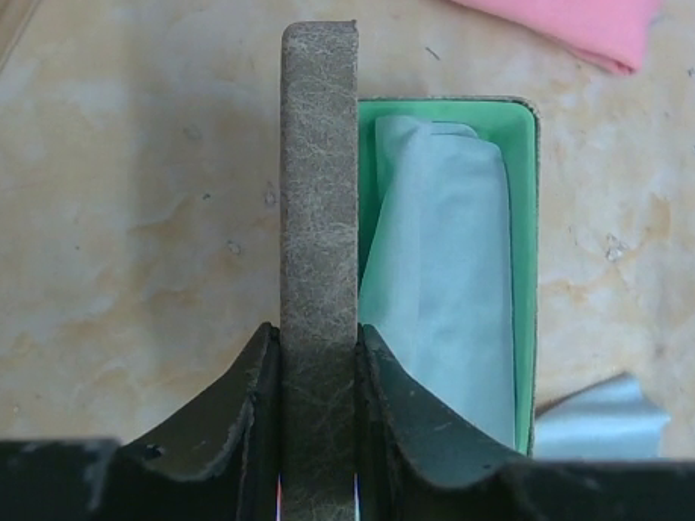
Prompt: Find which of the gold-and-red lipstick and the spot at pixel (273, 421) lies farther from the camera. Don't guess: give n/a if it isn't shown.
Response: n/a

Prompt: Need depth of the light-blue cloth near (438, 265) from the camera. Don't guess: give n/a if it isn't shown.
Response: Approximately 7.7 in.

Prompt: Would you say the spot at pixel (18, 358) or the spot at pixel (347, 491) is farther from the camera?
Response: The spot at pixel (18, 358).

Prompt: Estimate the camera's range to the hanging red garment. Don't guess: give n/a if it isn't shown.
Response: n/a

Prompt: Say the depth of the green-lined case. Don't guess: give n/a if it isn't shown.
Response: It's roughly 7.9 in from the lens.

